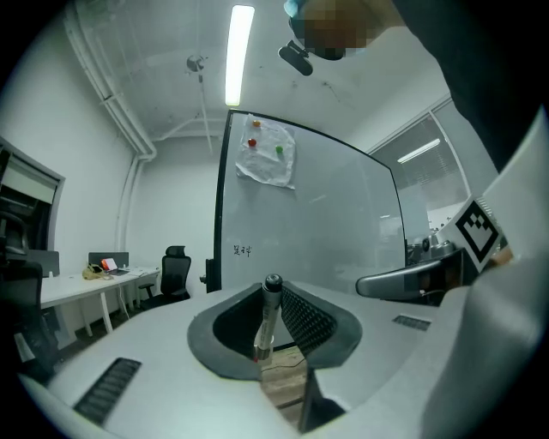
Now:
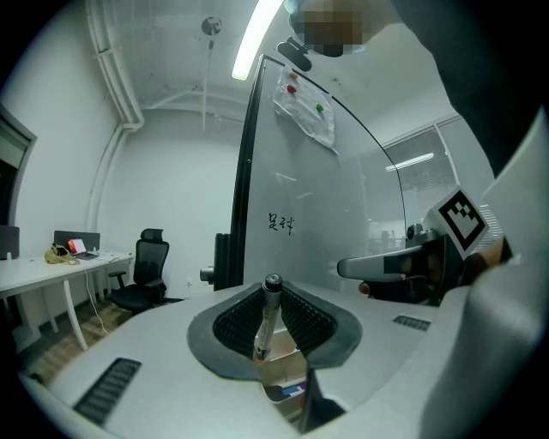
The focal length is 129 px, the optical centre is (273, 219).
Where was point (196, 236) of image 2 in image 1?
hidden
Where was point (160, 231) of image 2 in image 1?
[183, 247]
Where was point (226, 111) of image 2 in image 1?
hidden
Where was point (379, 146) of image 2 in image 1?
[362, 153]
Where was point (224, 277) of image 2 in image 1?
[210, 280]
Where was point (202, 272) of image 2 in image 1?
[200, 277]
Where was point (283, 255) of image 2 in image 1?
[244, 269]
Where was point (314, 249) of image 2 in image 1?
[268, 264]
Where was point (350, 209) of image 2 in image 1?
[306, 231]
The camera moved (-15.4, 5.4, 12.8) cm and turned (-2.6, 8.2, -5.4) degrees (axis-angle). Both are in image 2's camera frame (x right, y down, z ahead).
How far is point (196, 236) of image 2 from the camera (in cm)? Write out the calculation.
In image 1: hidden, so can't triangulate
Estimated depth ~ 171.5 cm
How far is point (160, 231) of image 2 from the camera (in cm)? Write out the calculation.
In image 1: (183, 247)
Lens distortion: too large to triangulate
Estimated depth ~ 126.1 cm
